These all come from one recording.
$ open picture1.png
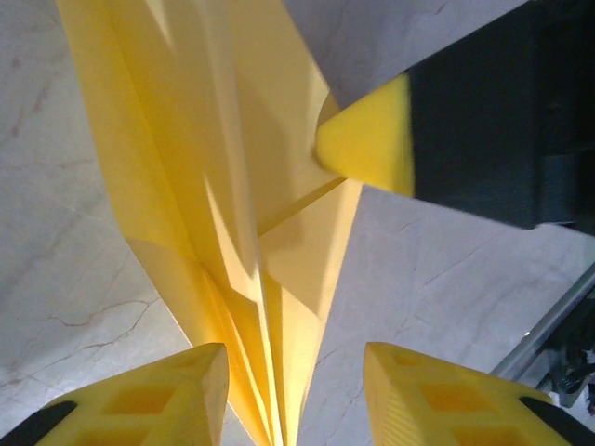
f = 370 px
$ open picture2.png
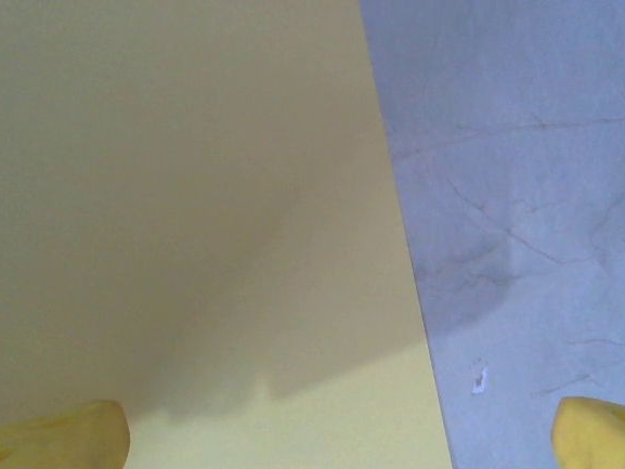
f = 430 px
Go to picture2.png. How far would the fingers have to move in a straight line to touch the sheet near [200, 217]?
5.9 cm.
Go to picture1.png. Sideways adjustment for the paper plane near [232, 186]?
Left: 1.9 cm.
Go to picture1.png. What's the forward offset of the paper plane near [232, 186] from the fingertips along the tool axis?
3.6 cm.
